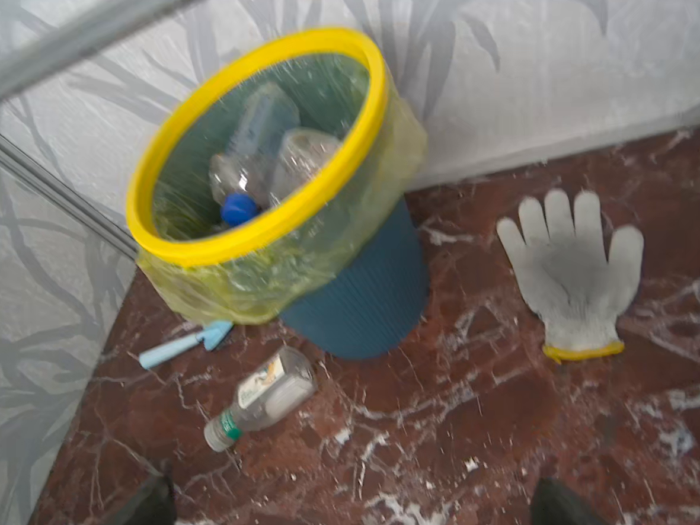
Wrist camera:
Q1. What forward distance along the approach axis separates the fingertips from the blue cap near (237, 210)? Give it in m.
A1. 0.322 m along the approach axis.

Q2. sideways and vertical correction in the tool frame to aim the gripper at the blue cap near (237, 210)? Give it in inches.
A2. It's 4.2 in to the left and 1.8 in down in the gripper's frame.

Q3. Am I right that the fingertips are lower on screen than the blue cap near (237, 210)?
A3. Yes.

